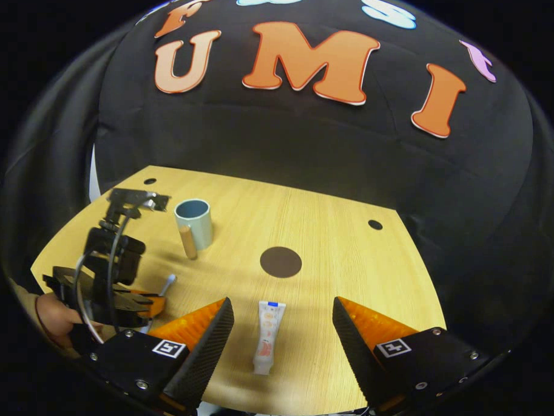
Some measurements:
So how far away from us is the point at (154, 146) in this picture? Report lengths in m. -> 0.692 meters
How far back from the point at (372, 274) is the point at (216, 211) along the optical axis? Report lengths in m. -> 0.135 meters
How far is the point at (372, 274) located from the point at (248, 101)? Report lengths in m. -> 0.662 meters
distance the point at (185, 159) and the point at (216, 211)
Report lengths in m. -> 0.371 meters
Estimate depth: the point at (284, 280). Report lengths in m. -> 0.351 meters
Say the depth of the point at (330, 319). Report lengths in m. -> 0.281 meters
